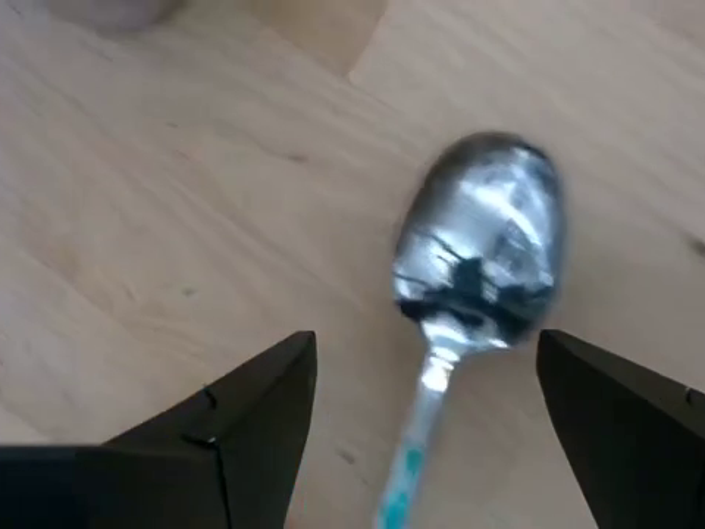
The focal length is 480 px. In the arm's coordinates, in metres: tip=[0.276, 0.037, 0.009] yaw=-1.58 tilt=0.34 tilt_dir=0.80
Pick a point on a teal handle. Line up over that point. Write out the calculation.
Teal handle: pixel (409, 465)
Where the gripper would land: (425, 347)
Error right in the image ≈ -0.005 m
Error up in the image ≈ -0.034 m
Image right, in the arm's axes = (cos(yaw), sin(yaw)) = (cos(-1.58), sin(-1.58)) = (-0.009, -1.000)
Image up, in the arm's axes = (-sin(yaw), cos(yaw)) = (1.000, -0.009)
Move = error right × image right + error up × image up = -0.005 × (-0.009, -1.000) + (-0.034) × (1.000, -0.009) = (-0.034, 0.005) m
Goal = tip + move = (0.276, 0.037) + (-0.034, 0.005) = (0.242, 0.042) m
Length of the move = √((-0.034)² + 0.005²) = 0.034 m
Already lined up (within 0.02 m)? 0.034 ≥ 0.02, so no
